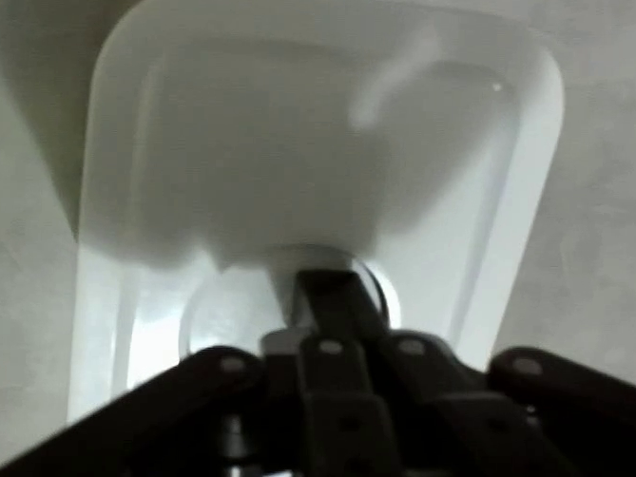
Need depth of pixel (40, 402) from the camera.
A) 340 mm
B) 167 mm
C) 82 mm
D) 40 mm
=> A) 340 mm
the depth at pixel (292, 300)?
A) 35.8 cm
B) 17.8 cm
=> B) 17.8 cm
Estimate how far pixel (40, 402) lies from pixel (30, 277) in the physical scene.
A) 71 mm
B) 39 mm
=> A) 71 mm
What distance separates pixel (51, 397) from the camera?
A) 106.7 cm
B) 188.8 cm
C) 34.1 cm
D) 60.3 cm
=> C) 34.1 cm
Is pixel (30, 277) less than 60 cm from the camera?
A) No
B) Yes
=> B) Yes
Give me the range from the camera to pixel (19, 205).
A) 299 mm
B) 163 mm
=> A) 299 mm
